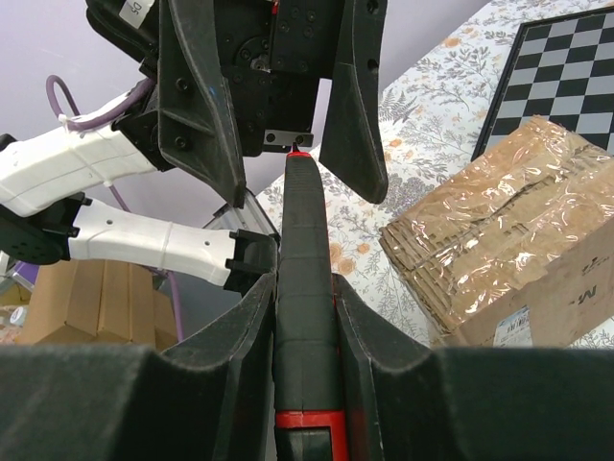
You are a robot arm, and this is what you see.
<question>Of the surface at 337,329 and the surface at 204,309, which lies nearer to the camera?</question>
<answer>the surface at 337,329</answer>
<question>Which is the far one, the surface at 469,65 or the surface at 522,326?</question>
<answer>the surface at 469,65</answer>
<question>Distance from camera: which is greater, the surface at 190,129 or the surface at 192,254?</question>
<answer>the surface at 192,254</answer>
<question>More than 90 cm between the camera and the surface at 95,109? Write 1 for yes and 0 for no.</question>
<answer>0</answer>
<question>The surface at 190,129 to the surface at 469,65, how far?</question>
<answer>67.3 cm</answer>
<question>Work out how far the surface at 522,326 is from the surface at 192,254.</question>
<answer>37.1 cm</answer>
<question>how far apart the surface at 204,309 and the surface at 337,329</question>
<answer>63.7 cm</answer>
